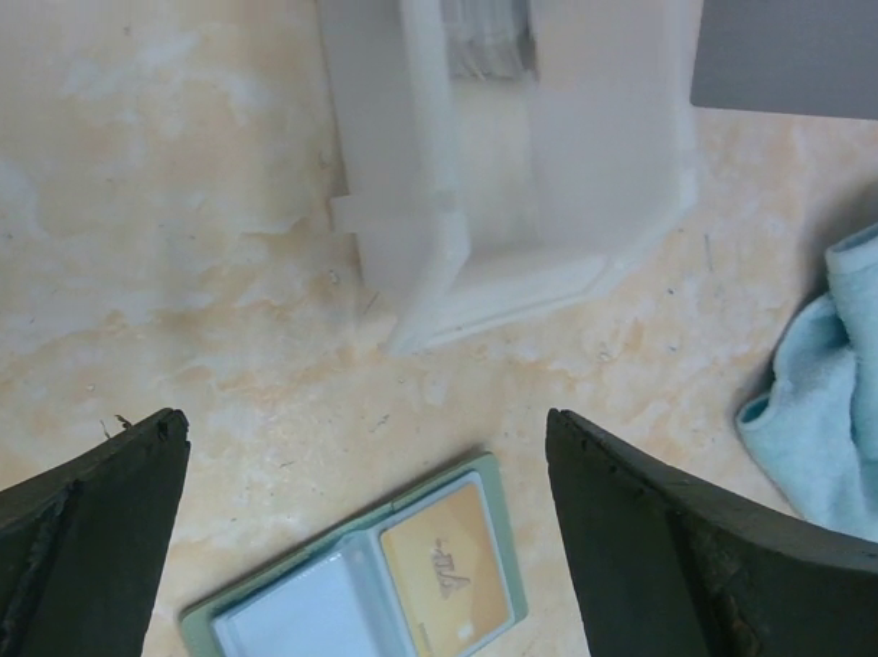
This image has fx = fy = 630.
Along the gripper's pointing direction, how far is the fingertip plane from the gold credit card at <437, 546>, in centimetres? Tell me briefly.
=> 3.5 cm along the approach axis.
For alignment with the gold credit card at <437, 546>, what lateral step should the arm take, in centimetres? Tell me briefly.
=> 3.4 cm to the right, more or less.
